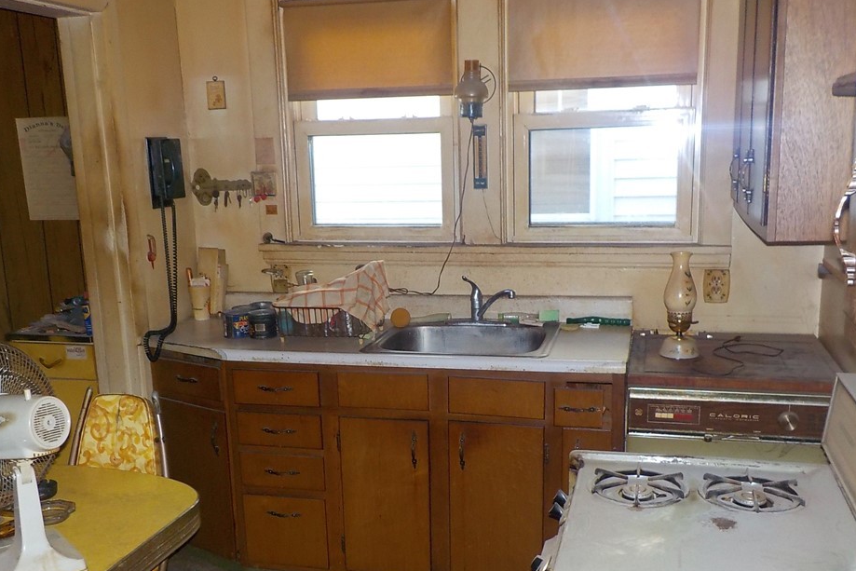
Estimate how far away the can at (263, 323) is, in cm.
315.1
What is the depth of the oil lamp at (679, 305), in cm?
274.8
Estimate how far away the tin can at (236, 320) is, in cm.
319.1
